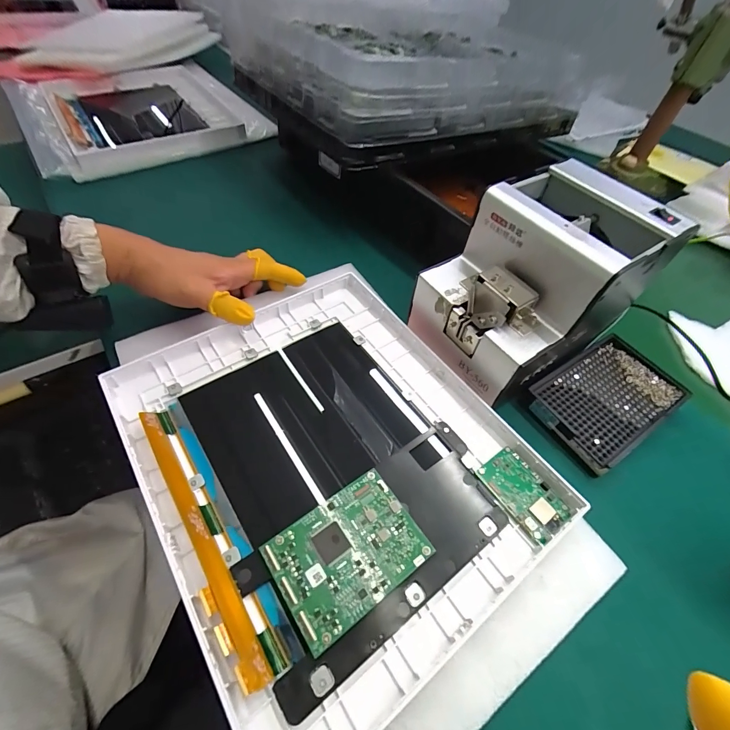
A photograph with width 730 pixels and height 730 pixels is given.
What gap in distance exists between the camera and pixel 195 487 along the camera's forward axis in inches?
10.32

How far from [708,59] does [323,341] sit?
0.936 m

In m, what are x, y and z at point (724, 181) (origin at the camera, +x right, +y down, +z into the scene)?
(0.528, -0.269, 0.530)

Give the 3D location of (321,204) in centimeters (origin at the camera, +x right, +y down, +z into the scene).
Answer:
(-7.0, -25.7, 57.8)

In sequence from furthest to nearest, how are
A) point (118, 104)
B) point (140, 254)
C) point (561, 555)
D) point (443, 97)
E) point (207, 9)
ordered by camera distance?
point (207, 9) → point (118, 104) → point (443, 97) → point (140, 254) → point (561, 555)

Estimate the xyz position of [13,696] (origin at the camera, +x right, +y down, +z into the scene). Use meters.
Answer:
(-0.235, 0.222, 0.241)

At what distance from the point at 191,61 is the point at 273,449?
4.398 ft

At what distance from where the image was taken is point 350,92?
35.7cm

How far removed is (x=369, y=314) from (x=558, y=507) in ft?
0.791

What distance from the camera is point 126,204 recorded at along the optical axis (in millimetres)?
590

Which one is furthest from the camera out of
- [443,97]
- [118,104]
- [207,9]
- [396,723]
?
[207,9]

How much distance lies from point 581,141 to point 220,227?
0.702 meters

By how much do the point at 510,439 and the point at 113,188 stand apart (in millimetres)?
661

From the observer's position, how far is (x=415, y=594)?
23.2 cm

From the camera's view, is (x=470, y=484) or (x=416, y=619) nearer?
(x=416, y=619)

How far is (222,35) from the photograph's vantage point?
736 mm

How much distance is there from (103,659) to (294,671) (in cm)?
26.9

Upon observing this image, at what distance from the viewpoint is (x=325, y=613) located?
0.713 feet

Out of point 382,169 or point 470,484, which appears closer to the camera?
point 470,484

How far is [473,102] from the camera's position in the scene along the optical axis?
0.434 meters

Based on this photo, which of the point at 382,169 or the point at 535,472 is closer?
the point at 535,472

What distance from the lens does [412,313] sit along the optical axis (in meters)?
0.367

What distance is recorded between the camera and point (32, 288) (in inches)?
11.78
